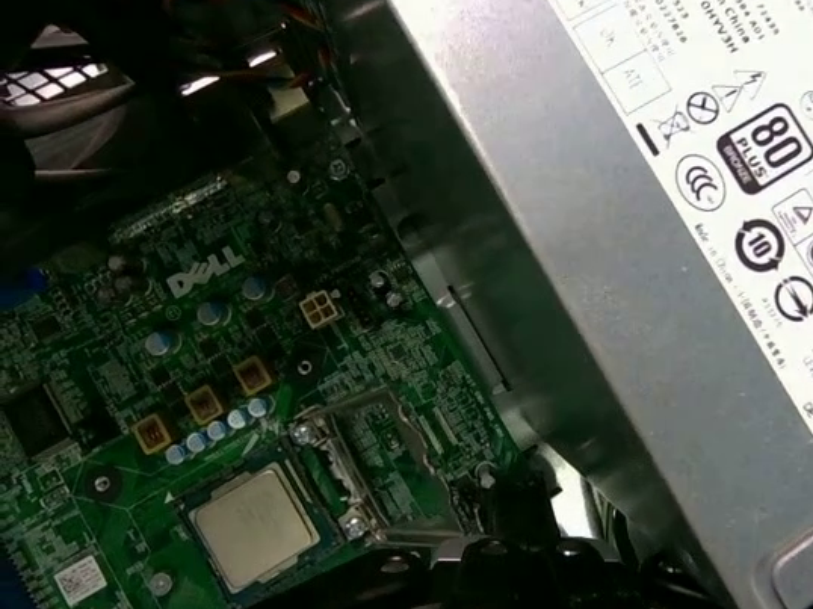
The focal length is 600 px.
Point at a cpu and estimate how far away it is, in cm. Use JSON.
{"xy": [253, 525], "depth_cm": 19.4}
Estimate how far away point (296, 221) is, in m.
0.212
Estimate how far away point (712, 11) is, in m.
0.080
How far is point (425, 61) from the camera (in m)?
0.076
